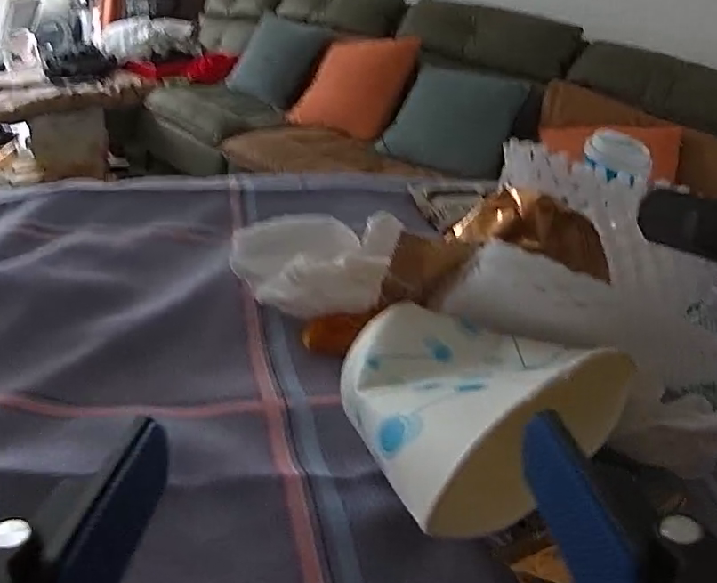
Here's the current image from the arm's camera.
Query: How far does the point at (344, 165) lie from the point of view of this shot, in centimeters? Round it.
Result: 144 centimeters
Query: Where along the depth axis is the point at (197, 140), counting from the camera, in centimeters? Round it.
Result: 175 centimeters
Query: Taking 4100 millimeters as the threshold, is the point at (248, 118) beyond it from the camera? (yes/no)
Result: No
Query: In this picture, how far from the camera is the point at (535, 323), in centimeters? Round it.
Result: 17 centimeters
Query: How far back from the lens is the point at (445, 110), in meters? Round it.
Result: 1.50 meters
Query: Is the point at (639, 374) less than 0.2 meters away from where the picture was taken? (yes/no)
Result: Yes
